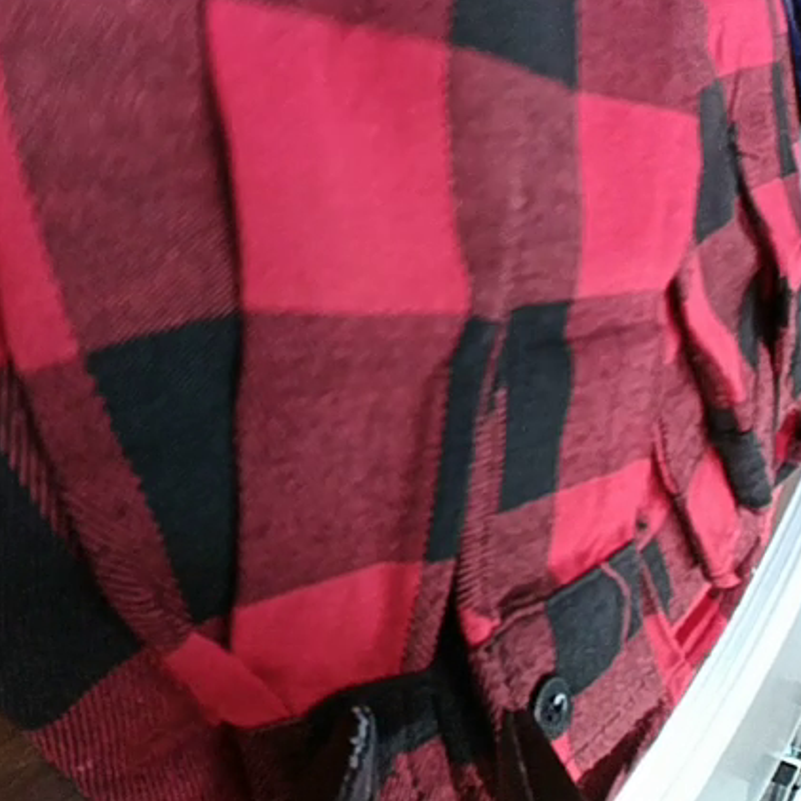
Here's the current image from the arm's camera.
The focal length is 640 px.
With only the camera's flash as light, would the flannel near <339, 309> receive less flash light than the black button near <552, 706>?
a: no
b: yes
a
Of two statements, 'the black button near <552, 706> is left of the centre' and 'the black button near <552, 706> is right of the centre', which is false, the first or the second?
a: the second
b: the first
b
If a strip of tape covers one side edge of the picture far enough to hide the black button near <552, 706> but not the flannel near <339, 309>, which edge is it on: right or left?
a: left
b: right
b
